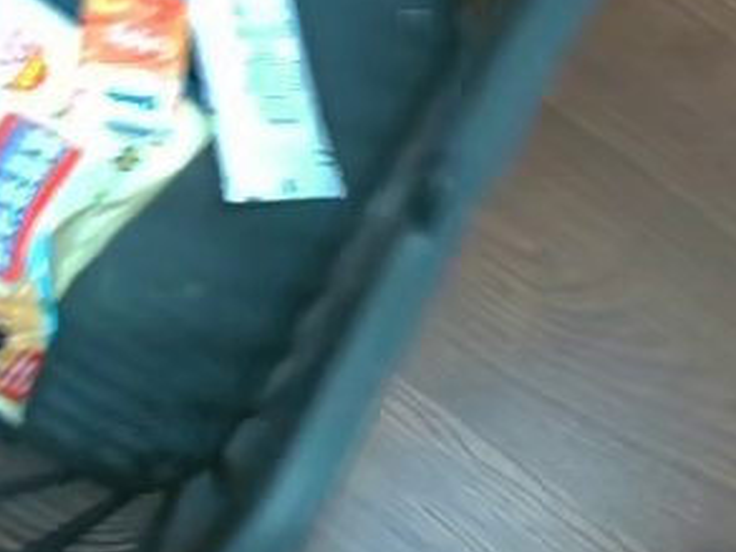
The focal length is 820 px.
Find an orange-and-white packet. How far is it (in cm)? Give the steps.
Pixel: (132, 13)
Endpoints: (80, 50), (184, 57)
Apparent size = √((184 − 80)² + (57 − 50)²) = 104 px
Real size ≈ 5.0 cm
Distance from the camera = focal length × real size / apparent size = 820 × 5.0 / 104 = 39.4 cm
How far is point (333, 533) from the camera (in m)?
0.479
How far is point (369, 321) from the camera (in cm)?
21.1
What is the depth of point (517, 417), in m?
0.507
